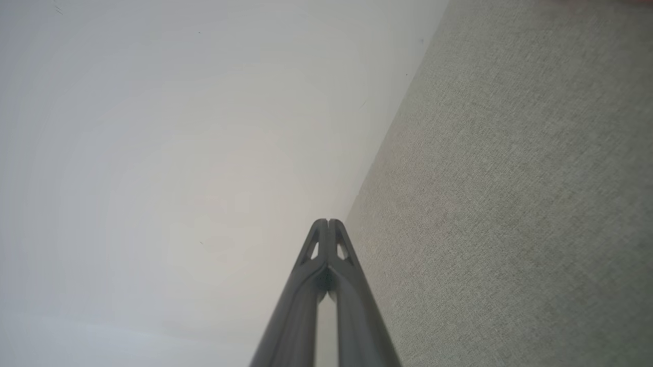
Say how much deeper point (194, 256) sits than point (98, 117). Reply in plain English.
My estimate is 21.7 cm.
Say how much deeper point (100, 110) sits than point (567, 189). Reply in plain English.
My estimate is 36.5 cm.
Say how much deeper point (222, 221) sits than point (299, 97). Reply in plain English.
My estimate is 13.6 cm.
Estimate how far from the lens point (272, 86) is. Reply in plain English.
I'd say 52.0 cm.
How far apart, point to point, are point (98, 117) and point (567, 189)? Reply in plain English.
I get 71.2 cm.
